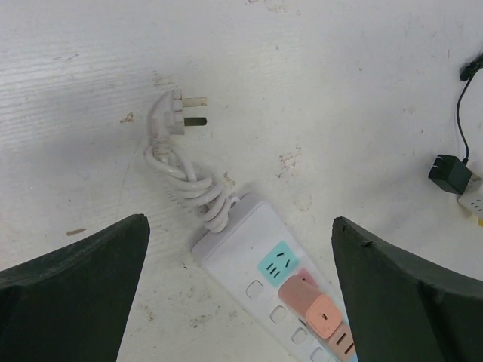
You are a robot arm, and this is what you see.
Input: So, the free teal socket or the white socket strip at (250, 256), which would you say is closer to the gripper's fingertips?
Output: the white socket strip
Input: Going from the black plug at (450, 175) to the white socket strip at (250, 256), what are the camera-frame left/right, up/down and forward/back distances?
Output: 25.4 cm to the left / 7.4 cm down / 12.9 cm back
